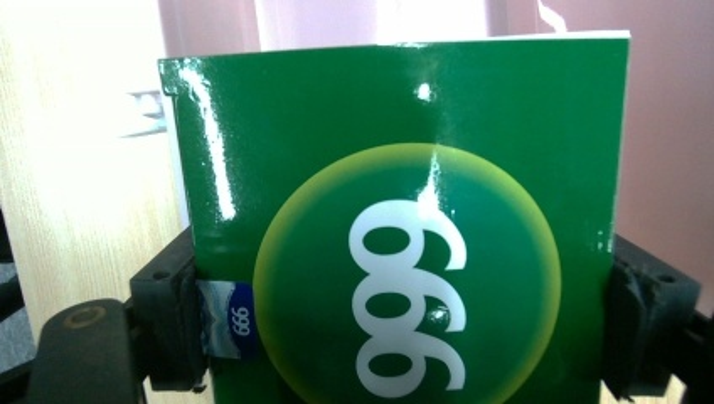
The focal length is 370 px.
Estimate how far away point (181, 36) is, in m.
0.209
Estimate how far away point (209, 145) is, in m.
0.066
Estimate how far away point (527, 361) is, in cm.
7.2
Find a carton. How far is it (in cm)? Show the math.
Location: (404, 169)
Edges: (194, 234), (613, 217)
Apparent span = sqrt((613 - 194)^2 + (234 - 217)^2) = 419 px
True span: about 7.8 cm
Distance = focal length * true span / apparent span = 370 * 7.8 / 419 = 6.9 cm
